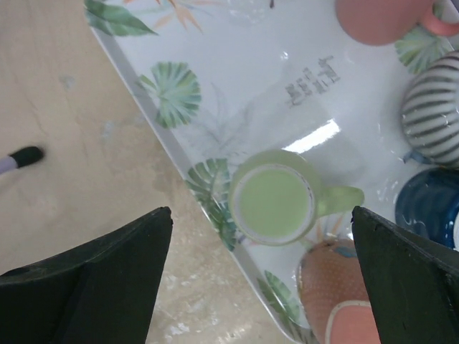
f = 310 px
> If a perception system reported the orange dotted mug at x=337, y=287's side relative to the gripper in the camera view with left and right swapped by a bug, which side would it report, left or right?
Left.
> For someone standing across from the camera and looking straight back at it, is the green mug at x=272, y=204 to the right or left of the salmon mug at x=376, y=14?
Right.
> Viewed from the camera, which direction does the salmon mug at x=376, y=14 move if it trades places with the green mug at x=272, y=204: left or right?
Left.
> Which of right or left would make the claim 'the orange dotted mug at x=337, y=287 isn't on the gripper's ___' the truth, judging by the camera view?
Left.
